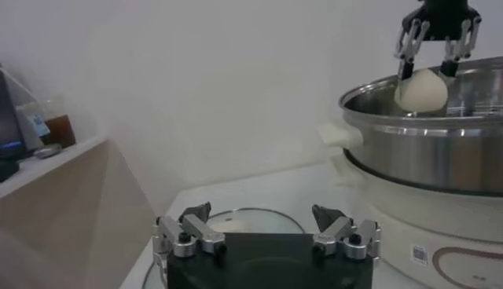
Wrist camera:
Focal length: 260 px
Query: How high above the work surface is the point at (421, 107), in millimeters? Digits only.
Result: 181
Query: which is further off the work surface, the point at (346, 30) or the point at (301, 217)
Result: point at (346, 30)
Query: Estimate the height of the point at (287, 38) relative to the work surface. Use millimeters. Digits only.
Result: 322
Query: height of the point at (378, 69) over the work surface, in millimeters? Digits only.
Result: 203
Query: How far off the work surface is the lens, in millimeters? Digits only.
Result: 321
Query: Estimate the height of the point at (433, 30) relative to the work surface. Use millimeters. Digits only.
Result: 283
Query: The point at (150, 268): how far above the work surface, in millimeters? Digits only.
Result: 0
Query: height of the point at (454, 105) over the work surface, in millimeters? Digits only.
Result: 155
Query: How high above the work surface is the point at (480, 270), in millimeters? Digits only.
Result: 65
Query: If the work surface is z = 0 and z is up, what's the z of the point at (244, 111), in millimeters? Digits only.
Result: 180
